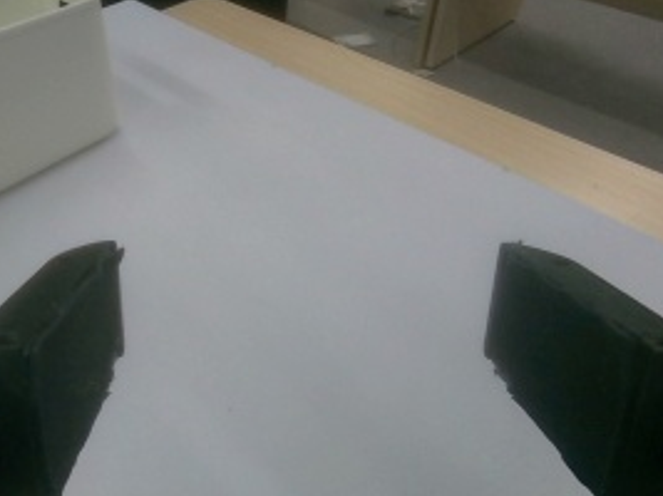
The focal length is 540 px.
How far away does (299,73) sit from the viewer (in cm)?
46.7

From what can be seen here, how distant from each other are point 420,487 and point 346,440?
0.03 metres

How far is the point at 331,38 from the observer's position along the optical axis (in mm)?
1927

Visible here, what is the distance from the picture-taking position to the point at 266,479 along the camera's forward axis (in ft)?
0.69

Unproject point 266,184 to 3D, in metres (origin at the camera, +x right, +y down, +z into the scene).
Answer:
(-0.040, -0.039, 0.327)

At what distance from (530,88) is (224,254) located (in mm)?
1724

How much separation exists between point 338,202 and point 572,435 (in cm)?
24.7

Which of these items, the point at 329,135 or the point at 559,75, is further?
the point at 559,75

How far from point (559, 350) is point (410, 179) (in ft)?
0.86

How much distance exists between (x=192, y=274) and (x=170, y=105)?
0.17m

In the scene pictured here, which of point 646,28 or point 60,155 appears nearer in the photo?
point 60,155

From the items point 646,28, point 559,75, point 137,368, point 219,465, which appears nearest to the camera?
point 219,465

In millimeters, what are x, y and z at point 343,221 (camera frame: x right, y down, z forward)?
(6, -15, 311)

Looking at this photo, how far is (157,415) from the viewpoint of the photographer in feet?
0.73

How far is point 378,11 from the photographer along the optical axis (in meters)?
2.11

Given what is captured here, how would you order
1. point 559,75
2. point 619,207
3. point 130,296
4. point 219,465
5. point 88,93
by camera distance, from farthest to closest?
point 559,75
point 619,207
point 88,93
point 130,296
point 219,465

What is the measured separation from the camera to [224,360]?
0.24m

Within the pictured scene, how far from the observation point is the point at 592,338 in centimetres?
7.8

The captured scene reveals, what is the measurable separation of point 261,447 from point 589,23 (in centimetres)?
233.3

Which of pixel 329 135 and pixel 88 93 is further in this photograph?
pixel 329 135

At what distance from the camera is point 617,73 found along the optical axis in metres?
1.88

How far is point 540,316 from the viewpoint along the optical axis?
0.09 meters

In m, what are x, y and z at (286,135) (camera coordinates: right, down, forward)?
(-0.031, -0.077, 0.365)
